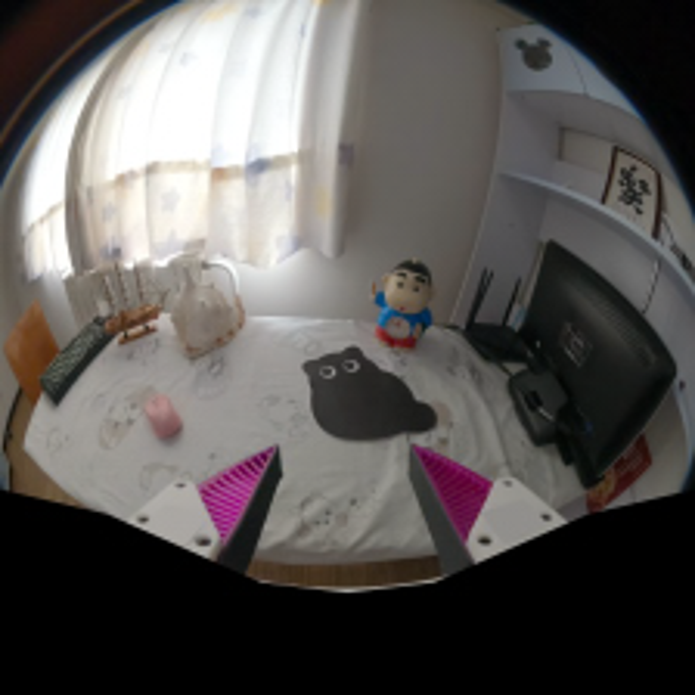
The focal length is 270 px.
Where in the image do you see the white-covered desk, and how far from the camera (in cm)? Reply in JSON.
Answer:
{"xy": [311, 451], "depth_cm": 45.0}

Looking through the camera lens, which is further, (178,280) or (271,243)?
(178,280)

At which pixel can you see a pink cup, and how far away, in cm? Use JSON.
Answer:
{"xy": [165, 414], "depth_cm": 40.9}

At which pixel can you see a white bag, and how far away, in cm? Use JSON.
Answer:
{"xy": [206, 305], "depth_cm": 53.6}

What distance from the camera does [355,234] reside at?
0.832 meters

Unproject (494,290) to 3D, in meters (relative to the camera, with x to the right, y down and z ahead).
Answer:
(0.578, -0.221, 0.941)

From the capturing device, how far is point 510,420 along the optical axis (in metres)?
0.548

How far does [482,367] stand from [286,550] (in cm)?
64.9

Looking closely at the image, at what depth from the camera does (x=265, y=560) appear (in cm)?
30.5

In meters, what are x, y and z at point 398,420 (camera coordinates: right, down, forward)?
(0.102, 0.149, 0.526)

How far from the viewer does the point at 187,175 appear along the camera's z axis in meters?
0.623

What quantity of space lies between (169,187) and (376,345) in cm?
82.4

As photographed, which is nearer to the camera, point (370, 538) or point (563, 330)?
point (370, 538)

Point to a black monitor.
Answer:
[609,367]

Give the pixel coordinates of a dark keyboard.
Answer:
[69, 364]

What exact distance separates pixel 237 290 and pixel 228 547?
94.7 cm

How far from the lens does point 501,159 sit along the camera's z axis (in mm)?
608

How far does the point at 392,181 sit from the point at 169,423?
86.1 centimetres

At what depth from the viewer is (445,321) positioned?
3.477ft

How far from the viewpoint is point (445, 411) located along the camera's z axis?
0.558 meters

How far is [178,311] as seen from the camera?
1.843 ft

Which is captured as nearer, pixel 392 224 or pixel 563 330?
pixel 563 330
